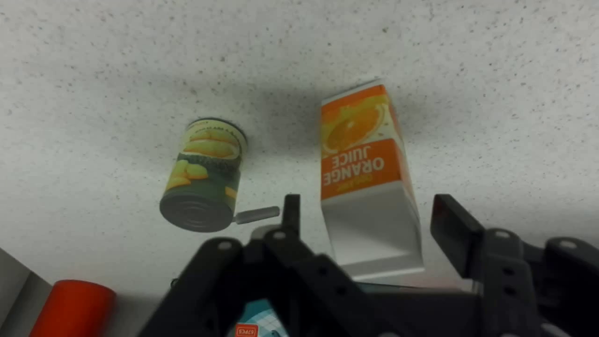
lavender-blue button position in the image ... Can't see any lavender-blue button.
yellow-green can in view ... 1.
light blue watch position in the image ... Not in frame.
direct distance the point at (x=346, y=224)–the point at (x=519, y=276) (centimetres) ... 7.5
